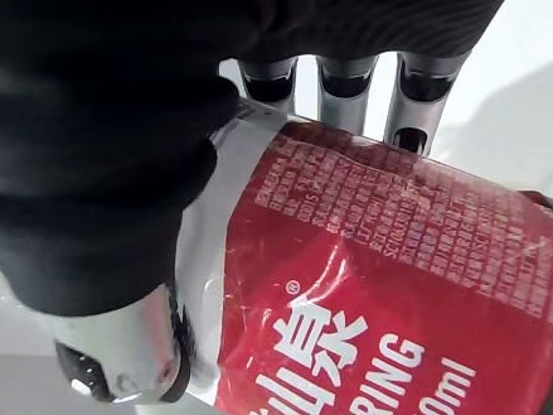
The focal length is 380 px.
What depth does the camera see the bottle at 407,328 at? About 0.066 meters from the camera.
Determine the distance from pixel 455,344 to the bottle at 407,328. Straight line: 0.008 meters.
please estimate depth for pixel 313,22 0.068 meters from the camera.
Work out how far pixel 507,328 is from the camera's viewpoint. 0.059 meters.
Based on this photo, what's the distance between pixel 313,22 and pixel 353,34? I get 0.009 meters.
